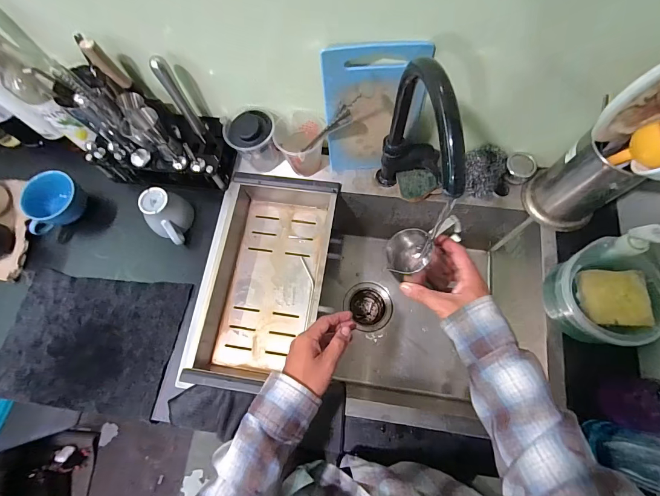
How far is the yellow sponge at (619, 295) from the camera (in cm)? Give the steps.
Edge pixels: (576, 297), (650, 297)
Actual size ≈ 10.7 cm
Apparent size = 650 − 576 = 74 px
Focal length ≈ 340 px
Distance = focal length × actual size / apparent size = 340 × 10.7 / 74 = 49.2 cm
